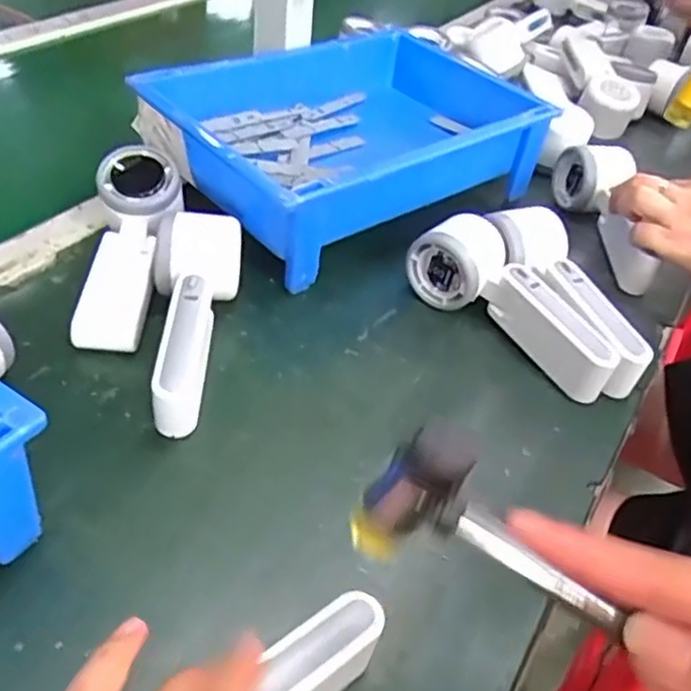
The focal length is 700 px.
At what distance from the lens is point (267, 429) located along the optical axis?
425 mm

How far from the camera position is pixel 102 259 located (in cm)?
49.5

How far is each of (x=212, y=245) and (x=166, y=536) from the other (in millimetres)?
206

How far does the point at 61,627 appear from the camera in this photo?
32.0 centimetres

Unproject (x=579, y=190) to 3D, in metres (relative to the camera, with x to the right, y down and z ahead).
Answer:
(0.212, -0.141, 0.633)

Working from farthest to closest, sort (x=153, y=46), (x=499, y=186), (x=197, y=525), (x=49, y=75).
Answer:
(x=153, y=46) > (x=49, y=75) > (x=499, y=186) > (x=197, y=525)

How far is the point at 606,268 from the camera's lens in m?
0.58

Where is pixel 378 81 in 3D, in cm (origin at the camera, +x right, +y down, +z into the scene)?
(3.5, -27.8, 73.5)

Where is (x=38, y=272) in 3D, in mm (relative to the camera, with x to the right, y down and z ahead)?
(-223, -53, 506)

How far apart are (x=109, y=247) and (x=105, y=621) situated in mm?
271

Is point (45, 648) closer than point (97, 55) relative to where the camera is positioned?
Yes

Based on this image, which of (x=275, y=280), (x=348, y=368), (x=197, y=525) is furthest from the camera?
(x=275, y=280)

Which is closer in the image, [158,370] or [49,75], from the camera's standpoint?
[158,370]

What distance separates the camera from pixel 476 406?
1.460ft

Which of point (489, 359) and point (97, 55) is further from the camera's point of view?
point (97, 55)

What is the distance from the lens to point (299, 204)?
45.3 cm

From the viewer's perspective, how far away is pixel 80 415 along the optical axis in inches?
16.19

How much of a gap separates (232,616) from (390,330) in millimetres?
237

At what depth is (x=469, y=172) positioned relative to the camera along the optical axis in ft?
1.95

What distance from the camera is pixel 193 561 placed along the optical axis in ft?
1.16

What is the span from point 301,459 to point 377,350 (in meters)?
0.11

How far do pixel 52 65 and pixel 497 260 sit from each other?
42.85 inches

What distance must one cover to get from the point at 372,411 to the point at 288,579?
0.13 metres
